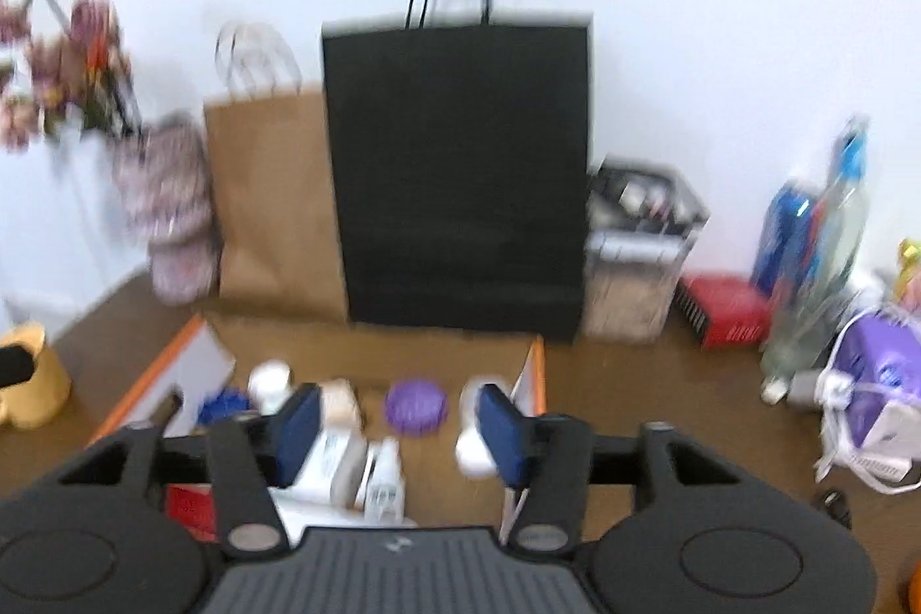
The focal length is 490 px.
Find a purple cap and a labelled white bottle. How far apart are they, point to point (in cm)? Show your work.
Purple cap: at (416, 405), depth ≈ 41.4 cm
Labelled white bottle: at (383, 509), depth ≈ 32.1 cm
Gap in the image plane ≈ 6.0 cm
Depth gap = 41.4 − 32.1 = 9.3 cm
Distance = √(gap in the image plane² + depth gap²) = √(6.0² + 9.3²) = 11.1 cm
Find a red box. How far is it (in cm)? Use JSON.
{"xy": [722, 307], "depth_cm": 45.2}
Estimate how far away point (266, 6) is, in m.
0.511
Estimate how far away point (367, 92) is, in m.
0.436
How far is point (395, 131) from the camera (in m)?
0.445
